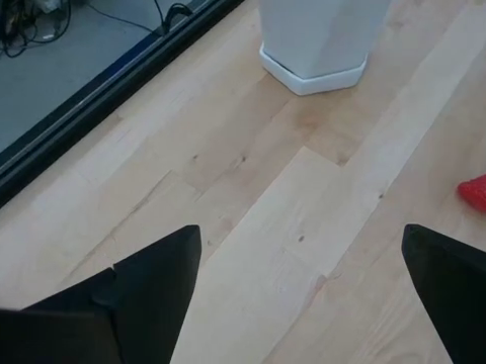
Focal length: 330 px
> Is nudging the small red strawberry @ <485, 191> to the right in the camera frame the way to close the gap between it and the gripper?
No
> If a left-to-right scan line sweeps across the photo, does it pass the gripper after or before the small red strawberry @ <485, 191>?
Before
